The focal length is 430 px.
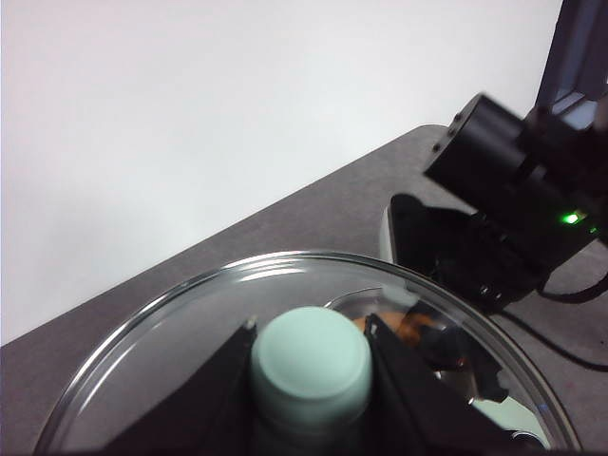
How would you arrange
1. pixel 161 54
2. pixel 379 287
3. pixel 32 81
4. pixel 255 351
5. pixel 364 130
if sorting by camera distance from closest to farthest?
pixel 255 351
pixel 379 287
pixel 32 81
pixel 161 54
pixel 364 130

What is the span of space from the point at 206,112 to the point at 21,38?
0.779ft

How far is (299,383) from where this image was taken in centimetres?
9.2

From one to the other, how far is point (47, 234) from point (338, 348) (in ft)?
1.876

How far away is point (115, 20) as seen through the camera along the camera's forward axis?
0.494 metres

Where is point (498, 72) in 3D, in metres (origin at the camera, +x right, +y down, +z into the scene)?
(0.498, -0.415, 1.156)

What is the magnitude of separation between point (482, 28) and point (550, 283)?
66.6 centimetres

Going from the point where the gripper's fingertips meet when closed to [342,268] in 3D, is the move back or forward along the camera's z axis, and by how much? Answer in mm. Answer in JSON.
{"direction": "forward", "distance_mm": 51}

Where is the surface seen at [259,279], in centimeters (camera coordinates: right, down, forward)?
(-2.1, 2.0, 17.1)

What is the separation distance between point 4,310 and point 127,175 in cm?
23.4

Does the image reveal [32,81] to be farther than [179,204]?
No

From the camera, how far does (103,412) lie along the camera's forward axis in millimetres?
139

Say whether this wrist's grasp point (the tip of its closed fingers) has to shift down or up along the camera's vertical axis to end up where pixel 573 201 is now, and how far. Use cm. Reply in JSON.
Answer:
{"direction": "up", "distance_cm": 4.4}

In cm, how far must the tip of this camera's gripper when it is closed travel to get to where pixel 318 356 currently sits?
2.6

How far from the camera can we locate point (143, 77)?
54.6 centimetres

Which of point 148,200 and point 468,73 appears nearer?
point 148,200

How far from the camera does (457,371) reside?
0.158 meters

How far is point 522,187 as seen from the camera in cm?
24.8

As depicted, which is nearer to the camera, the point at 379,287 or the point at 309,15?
the point at 379,287

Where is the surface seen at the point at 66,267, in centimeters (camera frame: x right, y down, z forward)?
(-33.5, 5.3, 59.3)

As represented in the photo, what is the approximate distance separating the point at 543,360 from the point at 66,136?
2.092 feet

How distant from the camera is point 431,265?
0.890ft

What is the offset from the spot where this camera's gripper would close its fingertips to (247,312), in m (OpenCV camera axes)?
(-0.025, 0.002, 0.039)

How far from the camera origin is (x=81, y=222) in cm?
57.8

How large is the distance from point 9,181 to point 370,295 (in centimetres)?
50.2

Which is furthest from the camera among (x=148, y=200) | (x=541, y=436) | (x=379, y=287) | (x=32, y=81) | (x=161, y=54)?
(x=148, y=200)

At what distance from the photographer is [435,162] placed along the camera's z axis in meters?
0.260
